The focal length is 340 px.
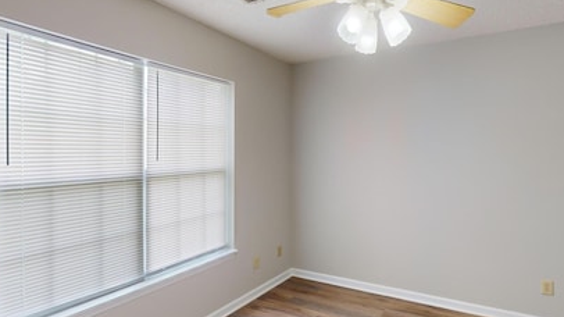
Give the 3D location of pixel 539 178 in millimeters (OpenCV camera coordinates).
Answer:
(2135, 166, 2590)

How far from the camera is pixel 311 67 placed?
3943 mm

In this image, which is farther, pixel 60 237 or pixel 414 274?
pixel 414 274

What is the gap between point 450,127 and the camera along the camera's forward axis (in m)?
3.03

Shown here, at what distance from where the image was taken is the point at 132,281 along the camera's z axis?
243 centimetres

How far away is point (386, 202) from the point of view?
11.1ft

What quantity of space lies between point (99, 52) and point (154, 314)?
5.83 feet

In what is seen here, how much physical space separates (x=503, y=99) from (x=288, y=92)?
222 centimetres

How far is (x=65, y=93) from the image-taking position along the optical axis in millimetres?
2146

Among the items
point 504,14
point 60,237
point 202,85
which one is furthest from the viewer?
point 202,85

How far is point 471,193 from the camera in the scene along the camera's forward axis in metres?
2.89

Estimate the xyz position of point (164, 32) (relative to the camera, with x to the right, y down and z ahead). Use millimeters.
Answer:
(-812, -880, 2652)

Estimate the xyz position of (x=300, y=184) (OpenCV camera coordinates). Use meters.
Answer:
(0.25, 0.32, 3.99)

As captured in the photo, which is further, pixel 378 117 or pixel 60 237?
pixel 378 117

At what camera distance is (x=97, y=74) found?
2313mm

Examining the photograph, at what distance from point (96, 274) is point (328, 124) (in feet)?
8.40

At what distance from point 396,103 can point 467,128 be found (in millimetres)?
717

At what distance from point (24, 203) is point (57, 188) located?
175 mm

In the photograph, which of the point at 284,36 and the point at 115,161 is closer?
the point at 115,161

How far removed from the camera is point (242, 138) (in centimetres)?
339

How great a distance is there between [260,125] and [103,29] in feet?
5.42

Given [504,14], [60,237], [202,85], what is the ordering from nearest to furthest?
1. [60,237]
2. [504,14]
3. [202,85]

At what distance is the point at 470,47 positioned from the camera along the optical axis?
2959mm
